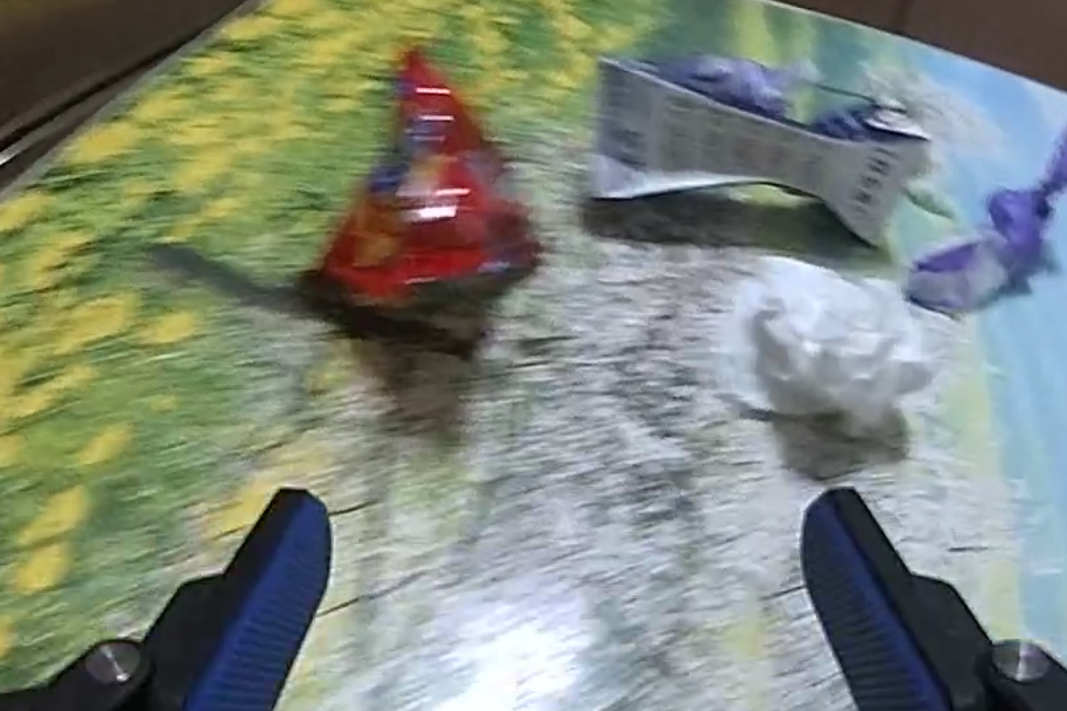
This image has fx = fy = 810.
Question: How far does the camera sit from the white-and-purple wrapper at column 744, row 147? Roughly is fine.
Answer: Maybe 284 millimetres.

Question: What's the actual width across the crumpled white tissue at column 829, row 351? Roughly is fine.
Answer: I'd estimate 46 millimetres.

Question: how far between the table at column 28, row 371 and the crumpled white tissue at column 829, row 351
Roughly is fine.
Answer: Approximately 240 millimetres.

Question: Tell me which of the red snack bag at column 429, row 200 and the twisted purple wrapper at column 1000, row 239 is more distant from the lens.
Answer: The twisted purple wrapper is more distant.

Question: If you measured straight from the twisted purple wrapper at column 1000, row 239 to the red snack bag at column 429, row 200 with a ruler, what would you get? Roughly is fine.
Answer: I get 227 millimetres.

